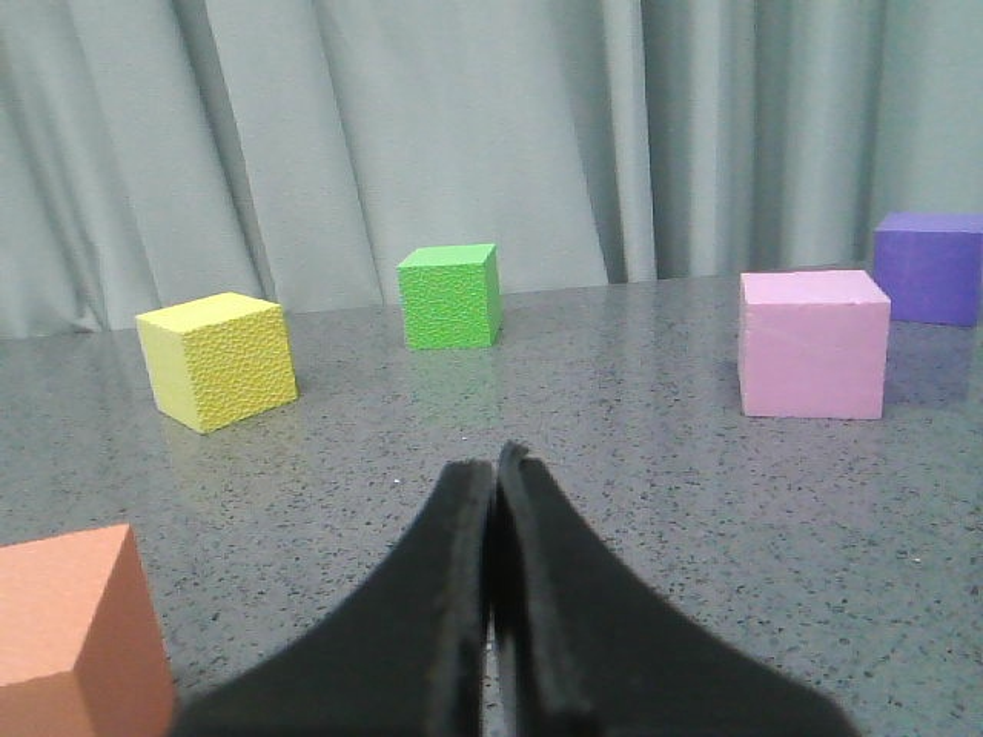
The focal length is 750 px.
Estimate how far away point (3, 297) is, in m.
0.634
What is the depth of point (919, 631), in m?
0.229
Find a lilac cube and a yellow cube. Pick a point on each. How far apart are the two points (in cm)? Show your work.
Lilac cube: at (926, 252), depth ≈ 47.5 cm
Yellow cube: at (217, 352), depth ≈ 41.4 cm
Difference across the image ≈ 42.7 cm
Depth difference = 47.5 − 41.4 = 6.1 cm
Distance = √(difference across the image² + depth difference²) = √(42.7² + 6.1²) = 43.1 cm
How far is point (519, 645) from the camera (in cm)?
8.5
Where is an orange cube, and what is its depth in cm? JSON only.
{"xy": [83, 659], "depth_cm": 16.4}
